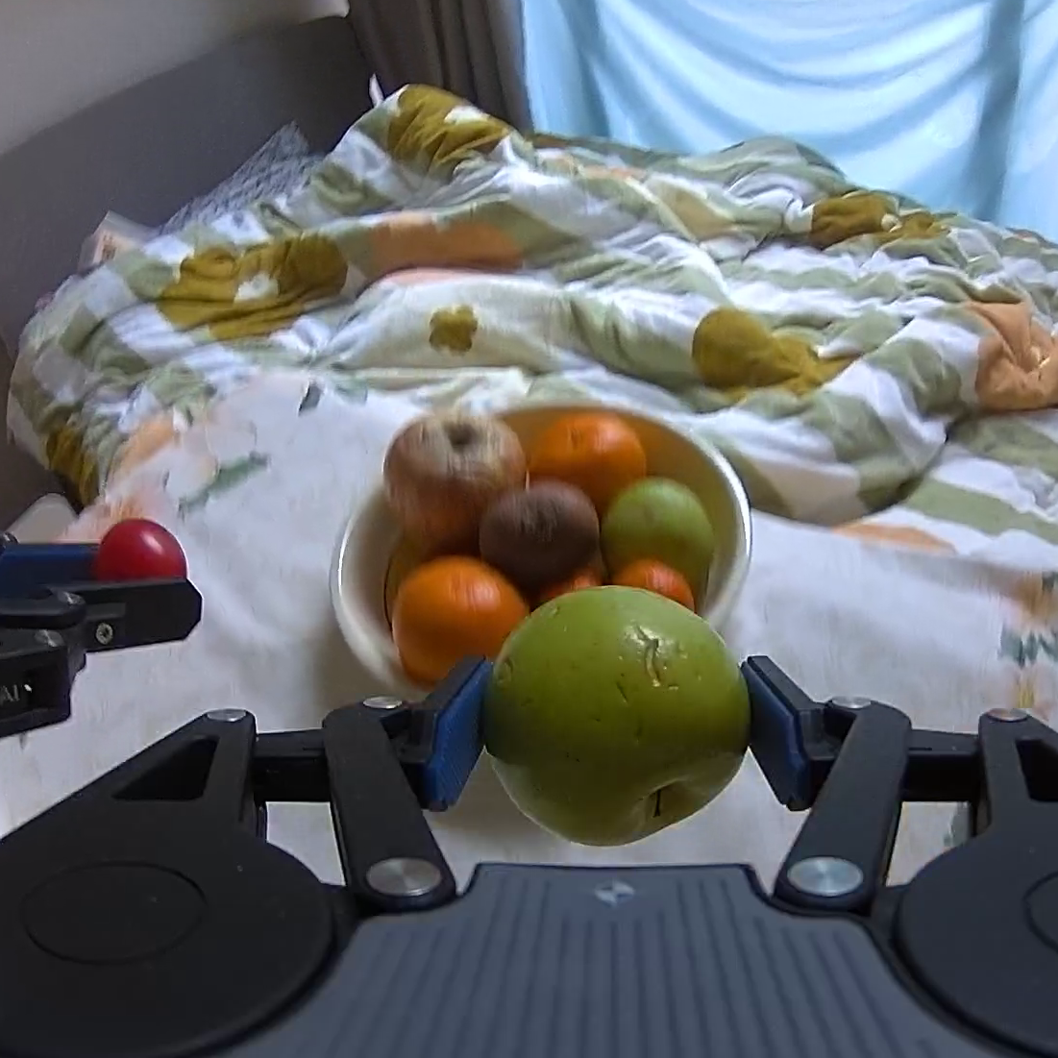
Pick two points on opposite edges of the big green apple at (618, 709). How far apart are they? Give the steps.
True size ≈ 4.5 cm
Edges: (495, 771), (730, 653)
Size in pixels = √((730 - 495)² + (771 - 653)²) = 263 px
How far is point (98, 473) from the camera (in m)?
0.818
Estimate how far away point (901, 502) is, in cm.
61.0
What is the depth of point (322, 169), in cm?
108.7
